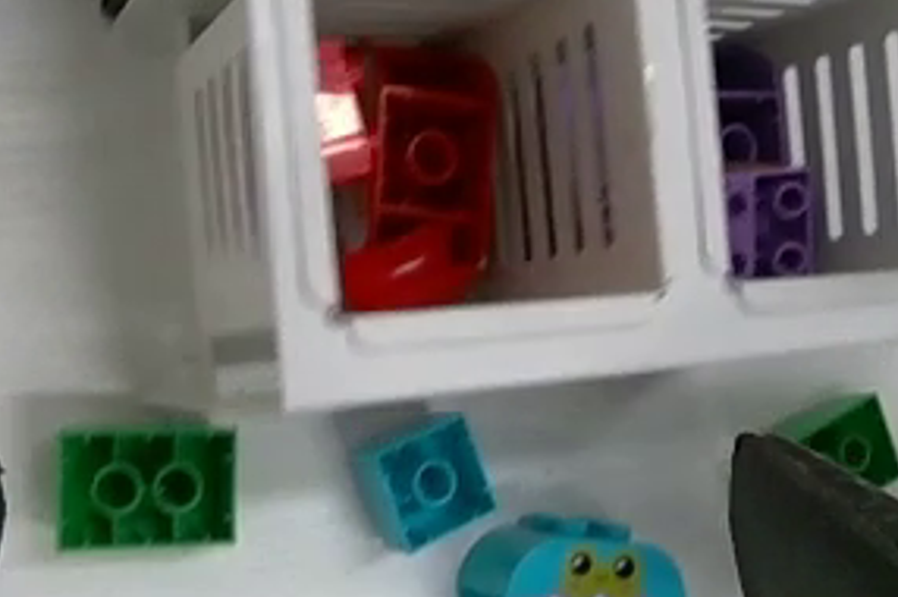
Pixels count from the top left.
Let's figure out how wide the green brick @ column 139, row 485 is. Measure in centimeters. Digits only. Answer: 3.1
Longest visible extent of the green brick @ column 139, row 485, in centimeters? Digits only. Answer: 4.6
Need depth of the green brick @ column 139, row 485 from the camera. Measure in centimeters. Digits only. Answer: 32.2
